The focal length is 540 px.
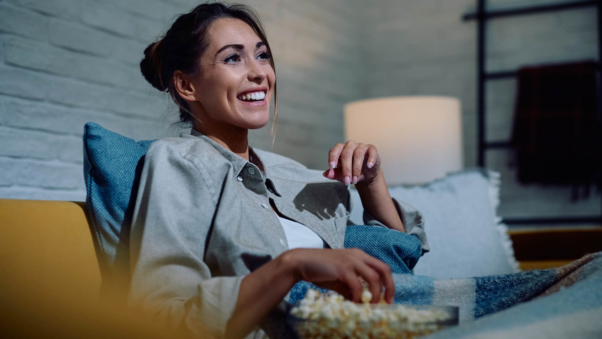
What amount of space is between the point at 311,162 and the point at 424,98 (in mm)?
790

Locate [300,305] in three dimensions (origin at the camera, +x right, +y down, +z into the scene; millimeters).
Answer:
(-1, 146, 585)

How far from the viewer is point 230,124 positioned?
116cm

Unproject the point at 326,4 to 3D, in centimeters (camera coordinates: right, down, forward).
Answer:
(15, -94, 309)

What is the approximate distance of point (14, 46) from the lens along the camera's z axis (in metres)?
1.36

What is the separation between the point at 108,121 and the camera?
5.44ft

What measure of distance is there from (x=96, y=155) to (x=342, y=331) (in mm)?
550

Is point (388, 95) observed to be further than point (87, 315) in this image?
Yes

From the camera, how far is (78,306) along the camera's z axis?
69 centimetres

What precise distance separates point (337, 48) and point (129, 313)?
2.63 m

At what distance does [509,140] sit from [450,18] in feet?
2.71

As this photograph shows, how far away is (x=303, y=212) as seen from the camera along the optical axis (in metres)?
1.12

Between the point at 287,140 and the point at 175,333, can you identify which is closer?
the point at 175,333

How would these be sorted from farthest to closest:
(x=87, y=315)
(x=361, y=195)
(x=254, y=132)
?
(x=254, y=132)
(x=361, y=195)
(x=87, y=315)

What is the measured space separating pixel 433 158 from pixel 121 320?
70.7 inches

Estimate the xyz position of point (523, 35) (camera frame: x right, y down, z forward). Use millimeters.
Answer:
(1249, -753, 3061)

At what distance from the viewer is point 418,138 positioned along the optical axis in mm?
2246

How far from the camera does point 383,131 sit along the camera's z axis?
228cm

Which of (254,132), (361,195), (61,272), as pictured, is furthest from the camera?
(254,132)

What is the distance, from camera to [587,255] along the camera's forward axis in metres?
0.78

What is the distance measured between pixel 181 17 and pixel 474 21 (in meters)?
2.42

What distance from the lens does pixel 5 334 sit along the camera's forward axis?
59cm

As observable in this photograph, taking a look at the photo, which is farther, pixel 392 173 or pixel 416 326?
pixel 392 173
